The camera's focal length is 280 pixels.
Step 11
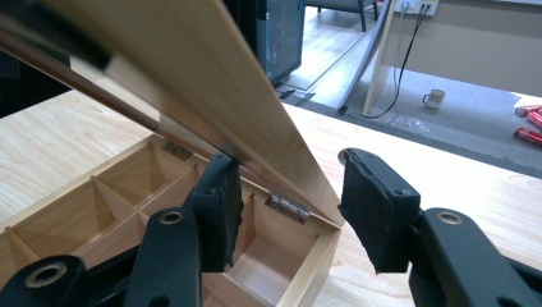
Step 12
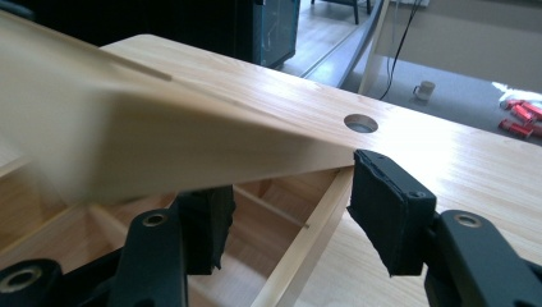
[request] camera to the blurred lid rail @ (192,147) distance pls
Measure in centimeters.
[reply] 5.4 centimeters
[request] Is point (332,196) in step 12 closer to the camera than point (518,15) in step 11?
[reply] yes
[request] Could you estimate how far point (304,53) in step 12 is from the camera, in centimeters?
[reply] 228.7 centimeters
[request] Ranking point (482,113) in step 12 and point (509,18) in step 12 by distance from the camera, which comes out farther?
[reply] point (482,113) in step 12
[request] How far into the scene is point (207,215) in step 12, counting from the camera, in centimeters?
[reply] 7.2 centimeters
